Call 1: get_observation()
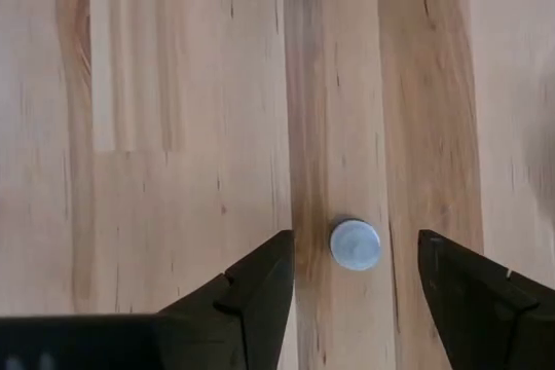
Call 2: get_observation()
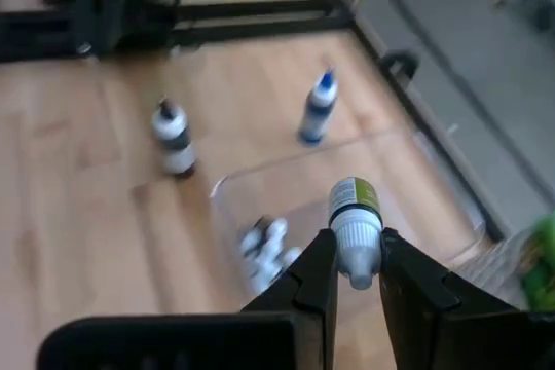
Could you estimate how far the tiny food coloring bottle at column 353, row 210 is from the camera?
About 0.11 meters.
